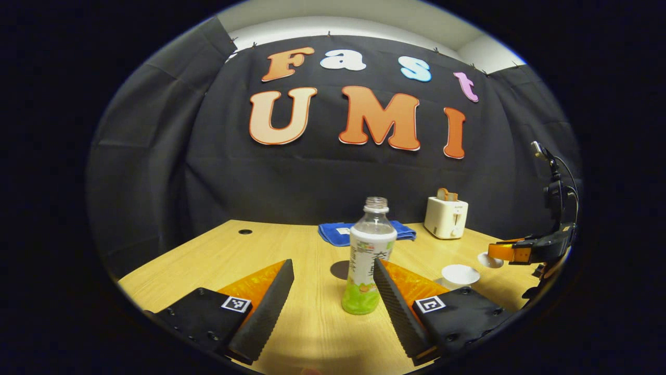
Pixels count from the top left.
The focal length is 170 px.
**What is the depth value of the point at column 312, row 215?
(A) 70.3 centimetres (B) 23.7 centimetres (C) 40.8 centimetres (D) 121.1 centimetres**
(A) 70.3 centimetres

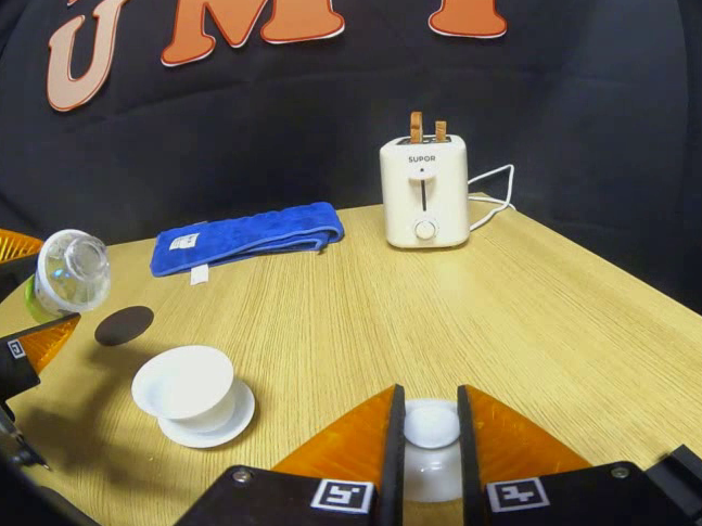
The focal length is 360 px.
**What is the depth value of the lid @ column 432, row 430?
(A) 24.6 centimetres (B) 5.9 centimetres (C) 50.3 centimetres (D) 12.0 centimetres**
(D) 12.0 centimetres

